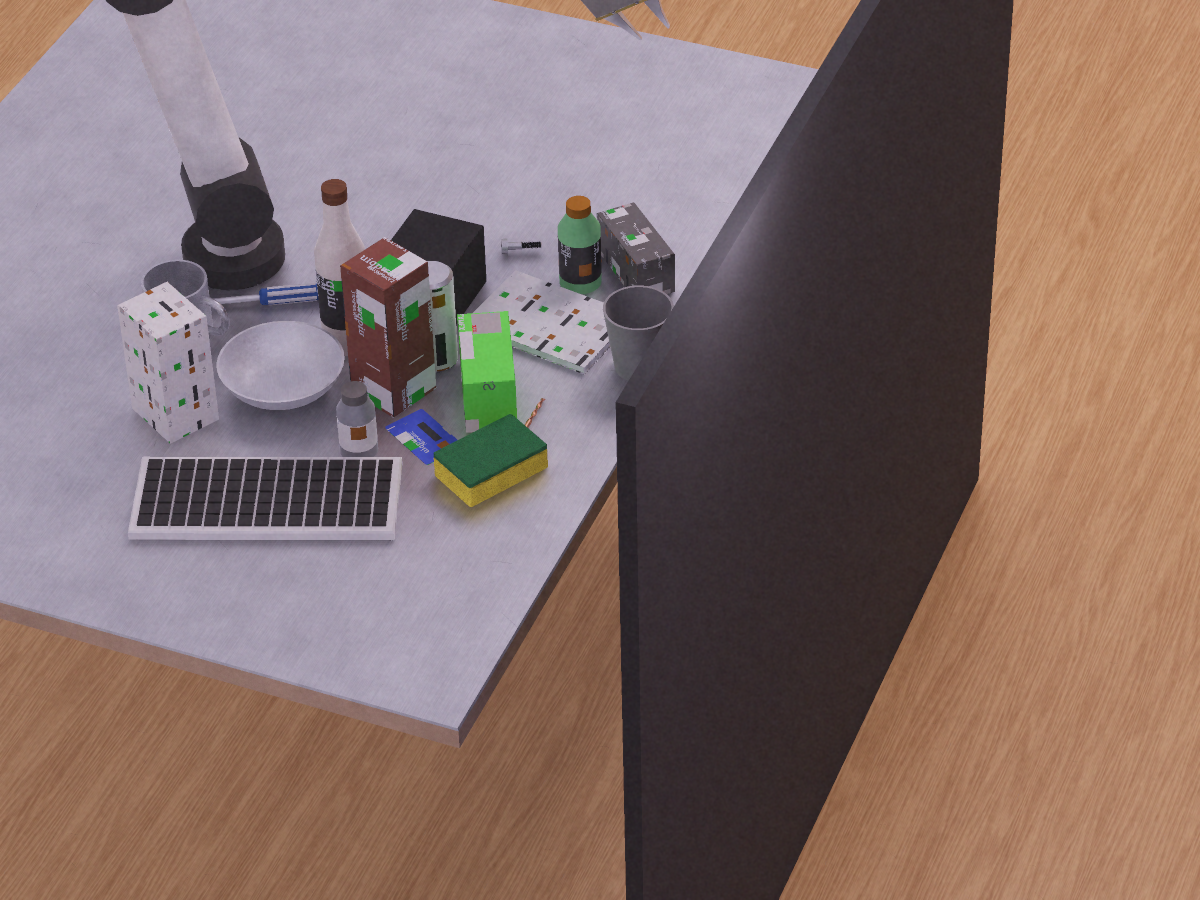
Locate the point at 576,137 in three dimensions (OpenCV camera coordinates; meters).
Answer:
(-0.030, -0.405, 4.386)

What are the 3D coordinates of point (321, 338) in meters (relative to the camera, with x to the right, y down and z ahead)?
(-0.332, -0.133, 4.036)

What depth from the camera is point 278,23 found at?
4.597 metres

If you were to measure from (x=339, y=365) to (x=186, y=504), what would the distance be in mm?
277

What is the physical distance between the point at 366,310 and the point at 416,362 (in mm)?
102

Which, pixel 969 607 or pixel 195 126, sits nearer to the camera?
pixel 195 126

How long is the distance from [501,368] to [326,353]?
0.785 feet

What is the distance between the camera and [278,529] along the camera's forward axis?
381.0 cm

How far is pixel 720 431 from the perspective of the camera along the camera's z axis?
3479mm

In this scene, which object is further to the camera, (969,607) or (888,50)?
(969,607)

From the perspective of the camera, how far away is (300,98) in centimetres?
446.3

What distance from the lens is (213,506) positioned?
383.7 cm

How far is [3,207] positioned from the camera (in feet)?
14.095

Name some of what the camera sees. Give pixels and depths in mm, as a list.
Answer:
- bolt (517,245): 4196 mm
- sponge (490,460): 3859 mm

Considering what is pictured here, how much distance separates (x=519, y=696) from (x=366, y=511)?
2.572 ft

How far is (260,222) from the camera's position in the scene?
4.113 meters

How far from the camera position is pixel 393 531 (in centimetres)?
380.6

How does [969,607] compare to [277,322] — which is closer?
[277,322]
